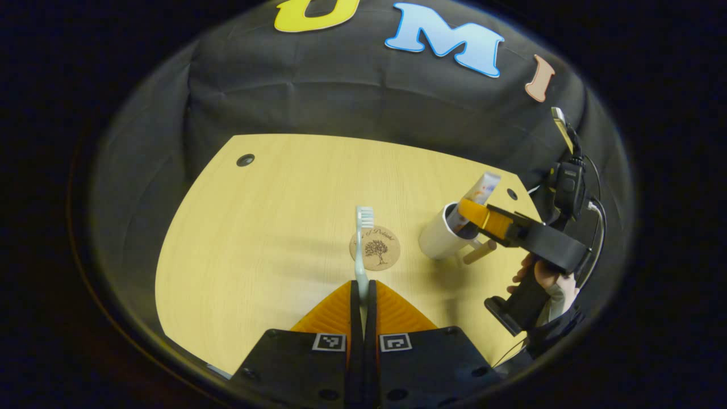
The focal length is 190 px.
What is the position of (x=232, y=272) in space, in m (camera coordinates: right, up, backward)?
(-0.258, -0.148, -0.261)

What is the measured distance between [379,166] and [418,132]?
305 millimetres

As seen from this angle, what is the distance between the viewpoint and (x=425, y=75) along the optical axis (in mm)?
423

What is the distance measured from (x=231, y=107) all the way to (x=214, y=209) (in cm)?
59.7

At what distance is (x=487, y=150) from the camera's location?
2.127ft

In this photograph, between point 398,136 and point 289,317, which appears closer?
point 289,317

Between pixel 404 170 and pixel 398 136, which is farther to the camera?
pixel 398 136

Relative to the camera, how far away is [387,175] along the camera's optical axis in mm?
470

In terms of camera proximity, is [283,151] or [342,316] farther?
[283,151]

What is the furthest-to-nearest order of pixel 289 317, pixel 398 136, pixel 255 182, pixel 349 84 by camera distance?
pixel 398 136 → pixel 349 84 → pixel 255 182 → pixel 289 317

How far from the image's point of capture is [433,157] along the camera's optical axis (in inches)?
22.14

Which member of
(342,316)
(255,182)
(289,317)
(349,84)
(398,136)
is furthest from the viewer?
(398,136)

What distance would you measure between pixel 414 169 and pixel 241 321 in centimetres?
60.1

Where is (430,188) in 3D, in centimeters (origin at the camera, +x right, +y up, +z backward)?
(18.1, 5.5, -46.3)

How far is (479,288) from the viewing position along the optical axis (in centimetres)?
29.6

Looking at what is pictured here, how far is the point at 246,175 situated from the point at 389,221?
0.402m

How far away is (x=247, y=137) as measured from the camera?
1.730ft

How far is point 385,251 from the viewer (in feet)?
1.101

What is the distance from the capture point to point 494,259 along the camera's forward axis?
13.51 inches

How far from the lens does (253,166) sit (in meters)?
0.436

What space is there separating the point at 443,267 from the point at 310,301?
0.269 metres

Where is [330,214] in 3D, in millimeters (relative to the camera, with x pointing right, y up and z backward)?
(-70, -20, -375)

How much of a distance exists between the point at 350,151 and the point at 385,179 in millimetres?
155
